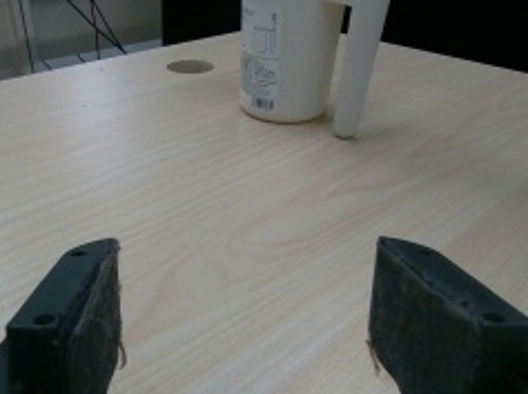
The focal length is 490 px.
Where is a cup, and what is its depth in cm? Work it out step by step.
Position in the image: (292, 1)
Edge pixels: (242, 34), (372, 63)
Apparent span = √((372 - 242)² + (63 - 34)²) = 133 px
True span ≈ 9.5 cm
Distance = focal length · true span / apparent span = 490 · 9.5 / 133 = 35.0 cm
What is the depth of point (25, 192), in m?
0.284
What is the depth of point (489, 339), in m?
0.067
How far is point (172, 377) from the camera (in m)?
0.178
